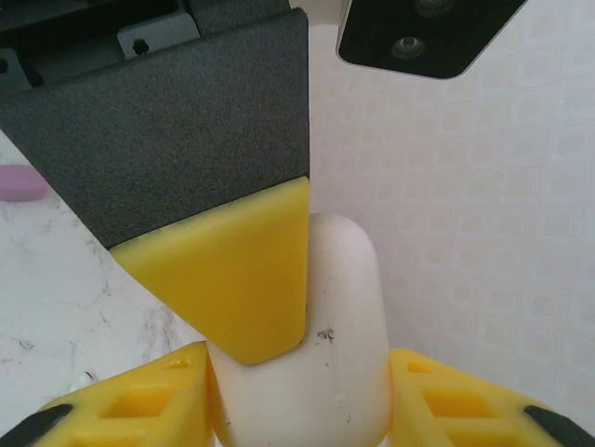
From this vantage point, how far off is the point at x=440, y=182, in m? 0.528 m
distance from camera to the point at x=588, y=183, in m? 0.405 m
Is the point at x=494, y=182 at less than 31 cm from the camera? no
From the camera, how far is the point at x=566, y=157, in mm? 420 mm
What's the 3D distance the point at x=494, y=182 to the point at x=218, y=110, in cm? 49.5 cm
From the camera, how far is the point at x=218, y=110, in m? 0.063 m
